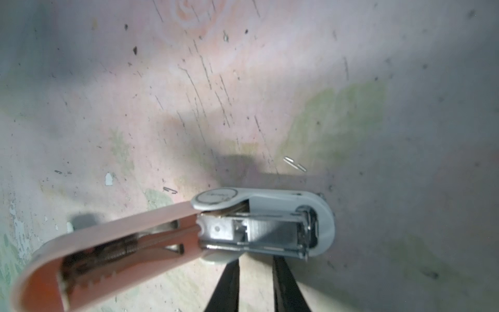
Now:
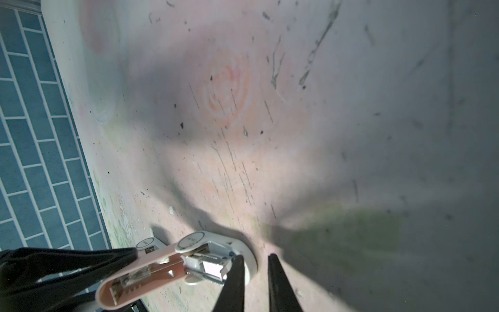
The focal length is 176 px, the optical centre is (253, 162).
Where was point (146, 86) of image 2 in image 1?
[79, 8]
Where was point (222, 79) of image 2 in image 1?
out of view
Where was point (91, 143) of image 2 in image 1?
out of view
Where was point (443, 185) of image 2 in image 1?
[421, 37]
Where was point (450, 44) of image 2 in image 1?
out of view
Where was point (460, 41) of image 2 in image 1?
out of view
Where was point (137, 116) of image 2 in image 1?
[58, 56]
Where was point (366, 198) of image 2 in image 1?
[356, 72]
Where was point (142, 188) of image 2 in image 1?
[58, 165]
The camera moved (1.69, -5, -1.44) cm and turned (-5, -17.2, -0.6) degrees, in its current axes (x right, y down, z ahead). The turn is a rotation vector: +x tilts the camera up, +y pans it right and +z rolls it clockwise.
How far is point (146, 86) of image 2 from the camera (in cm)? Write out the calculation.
In image 1: (79, 8)
Lens distortion: small, but non-square pixels can throw off triangulation
Depth ≈ 16.1 cm
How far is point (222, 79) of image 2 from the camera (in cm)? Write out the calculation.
In image 1: out of view, so can't triangulate
Depth ≈ 9.8 cm
